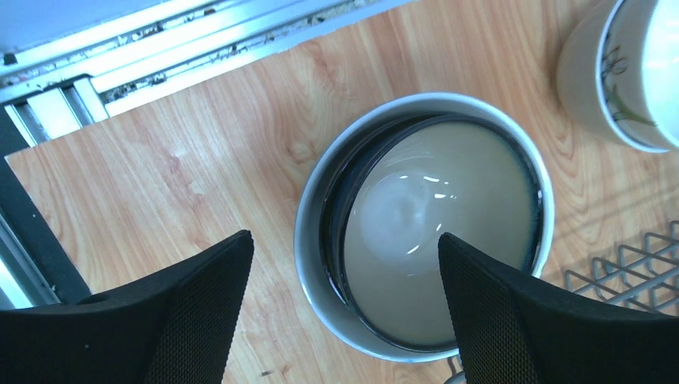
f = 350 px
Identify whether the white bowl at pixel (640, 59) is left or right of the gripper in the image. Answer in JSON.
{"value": "right"}
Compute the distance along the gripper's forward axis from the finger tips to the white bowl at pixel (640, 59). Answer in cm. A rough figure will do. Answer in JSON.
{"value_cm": 10}
